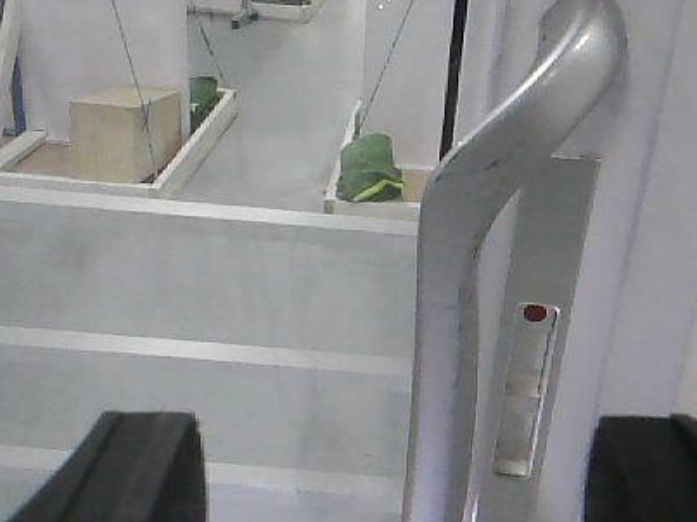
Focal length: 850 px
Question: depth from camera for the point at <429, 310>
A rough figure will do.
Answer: Roughly 31 cm

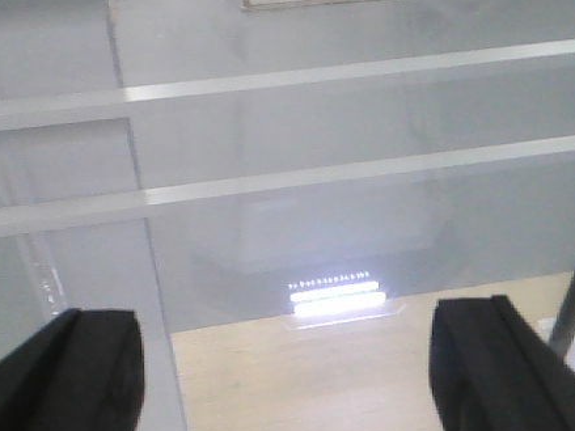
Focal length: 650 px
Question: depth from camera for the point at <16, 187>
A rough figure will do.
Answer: Roughly 39 cm

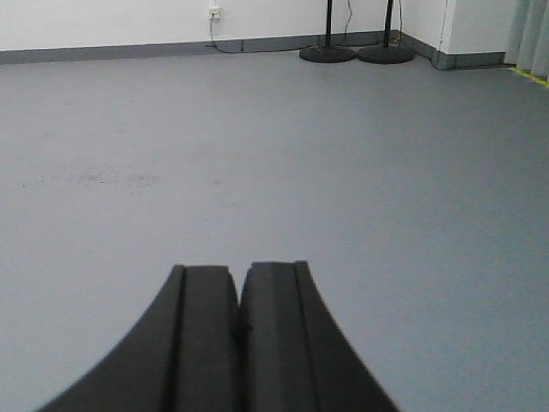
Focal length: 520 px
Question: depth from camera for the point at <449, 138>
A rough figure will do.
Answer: Roughly 238 cm

